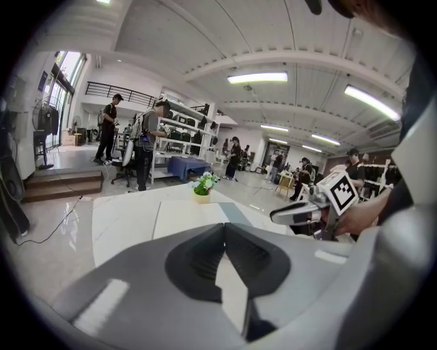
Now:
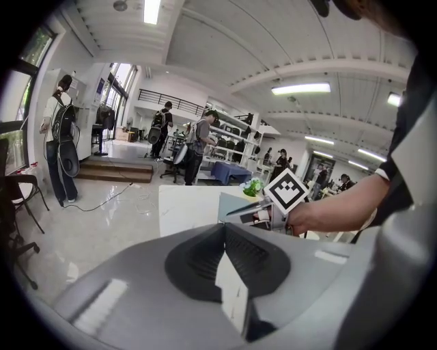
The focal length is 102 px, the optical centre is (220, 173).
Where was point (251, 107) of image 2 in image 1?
[207, 97]
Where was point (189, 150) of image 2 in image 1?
[135, 146]
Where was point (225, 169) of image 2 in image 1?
[182, 163]
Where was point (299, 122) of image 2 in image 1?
[255, 112]
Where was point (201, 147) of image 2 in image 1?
[148, 143]
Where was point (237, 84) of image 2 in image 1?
[192, 72]
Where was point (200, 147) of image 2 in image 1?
[147, 142]
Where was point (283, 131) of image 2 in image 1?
[240, 121]
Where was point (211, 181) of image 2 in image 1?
[169, 178]
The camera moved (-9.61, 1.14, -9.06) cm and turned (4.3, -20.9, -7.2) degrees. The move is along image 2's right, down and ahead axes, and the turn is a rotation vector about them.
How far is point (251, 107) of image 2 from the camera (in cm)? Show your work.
Same point in image 1: (207, 97)
Lens distortion: too large to triangulate
Depth ≈ 323.8 cm
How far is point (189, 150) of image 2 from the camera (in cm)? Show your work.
Same point in image 1: (135, 146)
Lens distortion: too large to triangulate
Depth ≈ 176.9 cm
